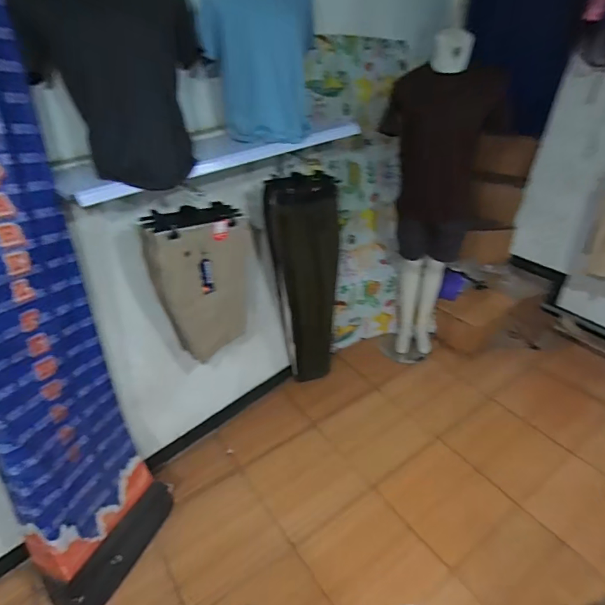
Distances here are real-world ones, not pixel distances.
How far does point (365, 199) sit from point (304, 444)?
135.6 centimetres

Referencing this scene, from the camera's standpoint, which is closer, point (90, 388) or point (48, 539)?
point (48, 539)

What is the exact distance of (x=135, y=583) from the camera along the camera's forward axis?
57.80 inches

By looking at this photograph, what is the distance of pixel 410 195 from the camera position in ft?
6.394

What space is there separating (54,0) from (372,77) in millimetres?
1495

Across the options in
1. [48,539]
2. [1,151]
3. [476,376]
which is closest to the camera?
[1,151]

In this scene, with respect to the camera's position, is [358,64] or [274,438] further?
[358,64]

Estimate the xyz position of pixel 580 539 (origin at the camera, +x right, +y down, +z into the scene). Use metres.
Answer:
(1.060, 0.902, 1.610)

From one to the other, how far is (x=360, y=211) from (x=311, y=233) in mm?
687

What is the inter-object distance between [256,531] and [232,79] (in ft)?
5.580

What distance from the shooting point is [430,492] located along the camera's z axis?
1.687 metres

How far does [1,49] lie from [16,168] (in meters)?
0.285

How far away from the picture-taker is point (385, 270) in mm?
2343

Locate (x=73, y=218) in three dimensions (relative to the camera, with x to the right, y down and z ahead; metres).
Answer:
(-0.771, -0.284, 1.422)

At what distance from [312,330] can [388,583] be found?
3.321 ft

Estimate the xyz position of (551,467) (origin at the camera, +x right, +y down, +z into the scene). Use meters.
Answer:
(1.028, 0.681, 1.746)

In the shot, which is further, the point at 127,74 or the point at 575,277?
the point at 575,277

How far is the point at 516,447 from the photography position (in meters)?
1.841

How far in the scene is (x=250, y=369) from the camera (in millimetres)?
2059

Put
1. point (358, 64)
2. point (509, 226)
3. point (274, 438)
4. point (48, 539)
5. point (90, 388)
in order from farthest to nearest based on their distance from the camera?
point (509, 226) > point (358, 64) > point (274, 438) > point (90, 388) > point (48, 539)

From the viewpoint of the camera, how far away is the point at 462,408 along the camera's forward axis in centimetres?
203.7

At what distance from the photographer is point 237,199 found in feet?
6.242

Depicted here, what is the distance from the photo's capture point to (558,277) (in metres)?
2.443
